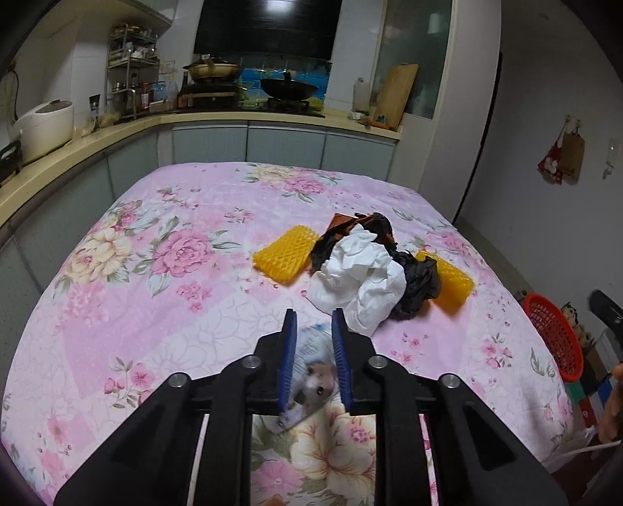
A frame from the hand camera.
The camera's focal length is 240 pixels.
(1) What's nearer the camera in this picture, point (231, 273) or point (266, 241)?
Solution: Point (231, 273)
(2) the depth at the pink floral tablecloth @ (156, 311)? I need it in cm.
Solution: 18.2 centimetres
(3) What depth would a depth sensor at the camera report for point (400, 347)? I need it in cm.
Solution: 19.5 centimetres
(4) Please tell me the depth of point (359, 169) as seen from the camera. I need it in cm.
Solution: 115.4 centimetres
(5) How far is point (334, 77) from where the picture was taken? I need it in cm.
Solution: 126.2 centimetres
